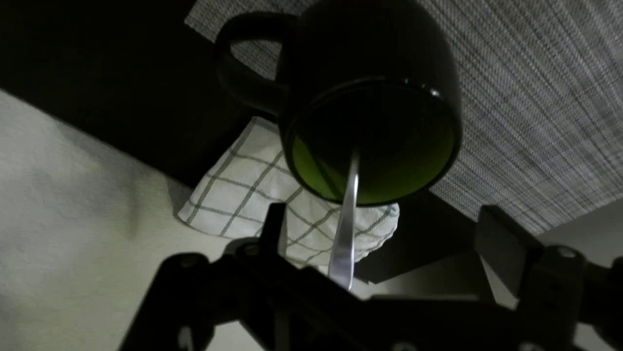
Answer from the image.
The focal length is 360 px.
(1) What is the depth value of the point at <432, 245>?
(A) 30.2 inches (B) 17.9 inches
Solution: (B) 17.9 inches
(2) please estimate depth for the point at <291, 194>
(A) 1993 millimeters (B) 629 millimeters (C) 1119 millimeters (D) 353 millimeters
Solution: (D) 353 millimeters
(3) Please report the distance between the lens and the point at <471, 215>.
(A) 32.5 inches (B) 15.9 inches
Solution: (B) 15.9 inches
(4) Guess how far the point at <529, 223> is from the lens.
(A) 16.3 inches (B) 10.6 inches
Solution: (A) 16.3 inches
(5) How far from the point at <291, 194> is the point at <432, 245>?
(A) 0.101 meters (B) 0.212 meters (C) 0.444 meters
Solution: (B) 0.212 meters
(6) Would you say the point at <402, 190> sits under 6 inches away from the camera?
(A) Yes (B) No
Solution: (B) No
